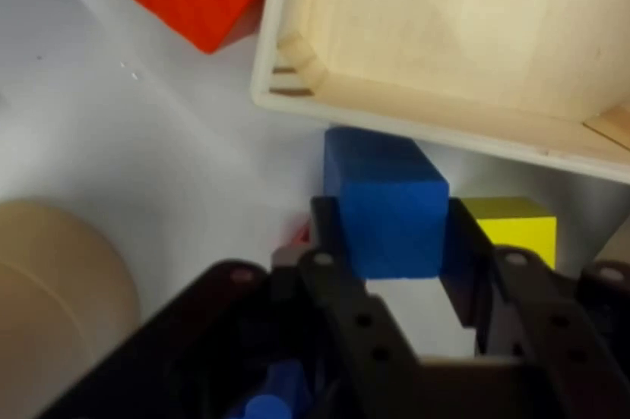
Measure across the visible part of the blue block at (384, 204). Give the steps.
Physical size ≈ 3.0 cm
Edge pixels: (337, 204), (448, 204)
Size in pixels = 448 − 337 = 111 px
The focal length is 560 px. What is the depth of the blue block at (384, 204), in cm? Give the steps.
Distance from the camera = focal length × physical size / size in pixels = 560 × 3.0 / 111 = 15.1 cm
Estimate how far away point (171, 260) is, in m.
0.23
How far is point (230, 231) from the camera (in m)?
0.22
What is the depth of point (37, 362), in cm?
16.6
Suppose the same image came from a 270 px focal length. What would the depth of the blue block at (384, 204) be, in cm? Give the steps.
Distance from the camera = focal length × physical size / size in pixels = 270 × 3.0 / 111 = 7.3 cm
